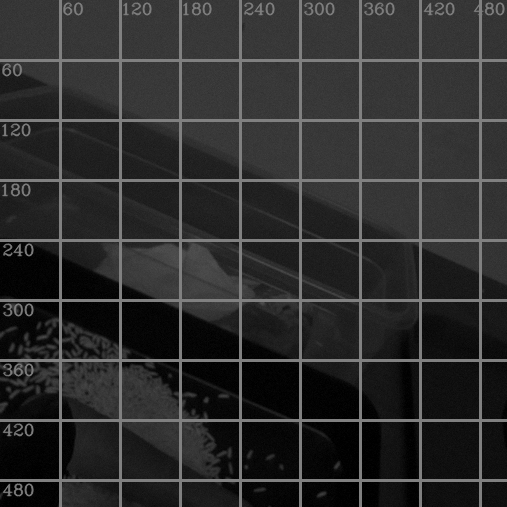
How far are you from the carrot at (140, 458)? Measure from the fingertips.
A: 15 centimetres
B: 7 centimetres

A

